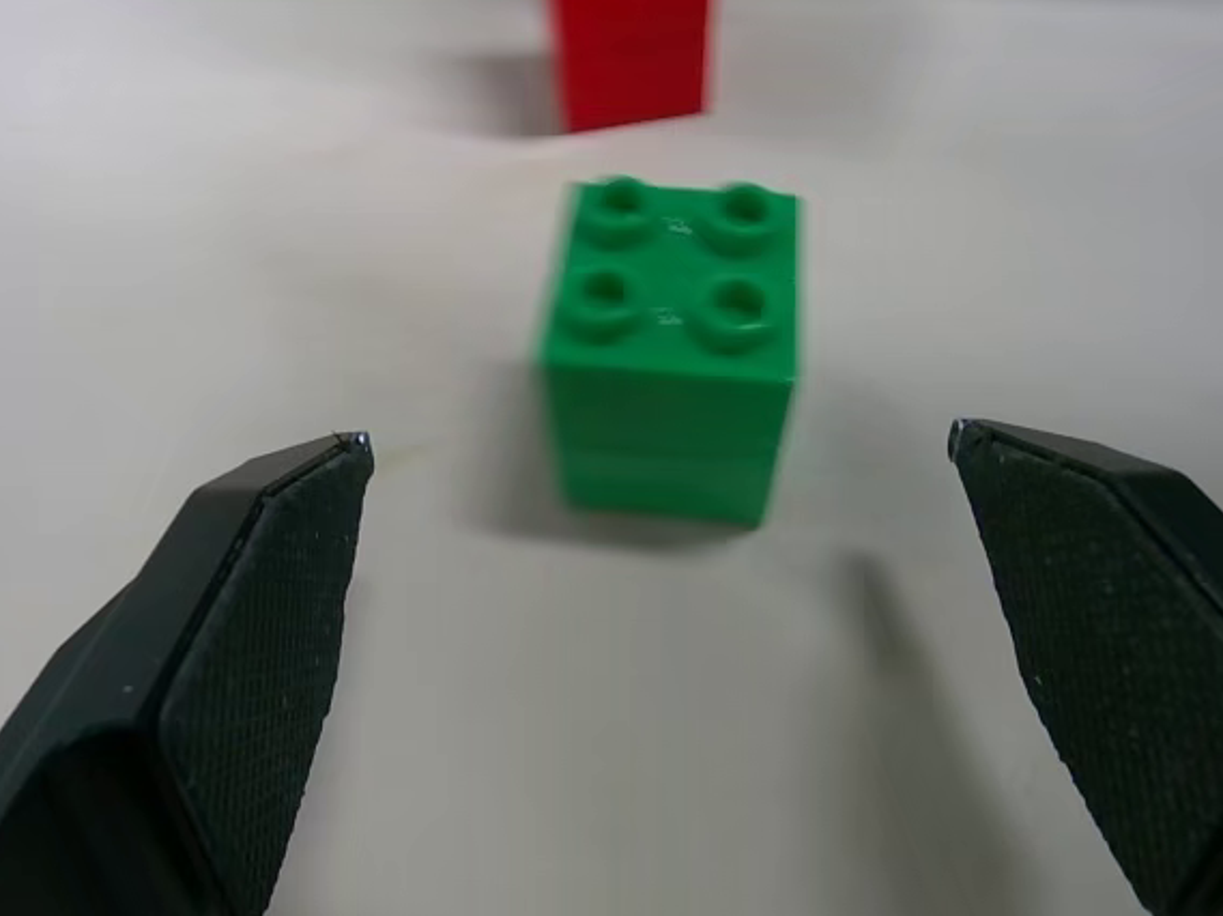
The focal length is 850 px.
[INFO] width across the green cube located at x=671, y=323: 31 millimetres
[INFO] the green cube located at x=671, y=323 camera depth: 106 millimetres
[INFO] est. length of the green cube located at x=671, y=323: 45 millimetres
